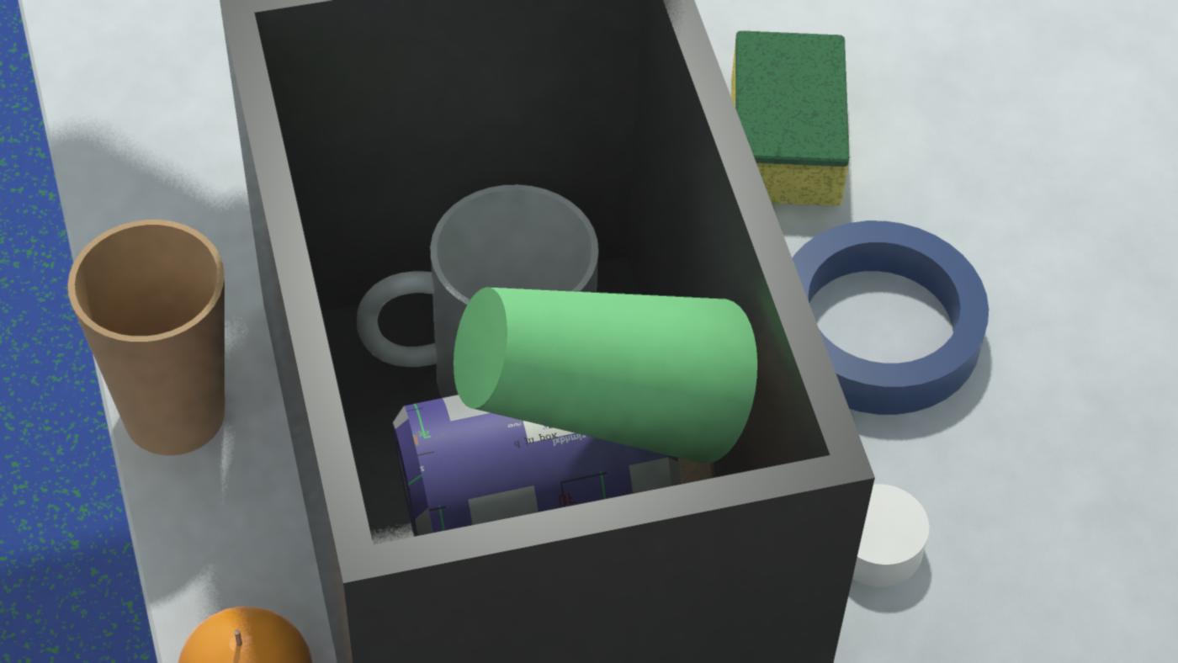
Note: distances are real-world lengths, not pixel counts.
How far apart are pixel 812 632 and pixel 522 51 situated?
0.978 feet

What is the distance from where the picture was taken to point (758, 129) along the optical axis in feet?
3.974

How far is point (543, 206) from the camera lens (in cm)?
110.6

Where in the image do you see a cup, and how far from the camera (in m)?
(151, 299), 1.112 m

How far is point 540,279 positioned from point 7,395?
0.851 meters

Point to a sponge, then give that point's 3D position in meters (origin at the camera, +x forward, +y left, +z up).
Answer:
[794, 113], at (1.219, -0.107, 0.114)

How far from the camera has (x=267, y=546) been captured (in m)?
1.099

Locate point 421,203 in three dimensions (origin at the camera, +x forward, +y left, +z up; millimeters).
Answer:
(1130, 81, 62)

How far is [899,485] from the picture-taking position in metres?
1.128

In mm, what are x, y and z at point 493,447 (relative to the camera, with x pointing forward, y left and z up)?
(974, 40, -48)

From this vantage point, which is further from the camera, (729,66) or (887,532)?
(729,66)

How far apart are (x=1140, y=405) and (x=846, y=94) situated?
223 mm

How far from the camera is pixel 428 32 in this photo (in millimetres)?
1038

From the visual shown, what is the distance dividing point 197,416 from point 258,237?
0.098 metres

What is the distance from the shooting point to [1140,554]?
43.63 inches

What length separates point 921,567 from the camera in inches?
43.34

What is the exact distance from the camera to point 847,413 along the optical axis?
88.5cm

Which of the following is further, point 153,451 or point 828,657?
point 153,451

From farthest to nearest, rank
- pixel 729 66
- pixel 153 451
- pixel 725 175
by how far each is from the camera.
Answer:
pixel 729 66, pixel 153 451, pixel 725 175
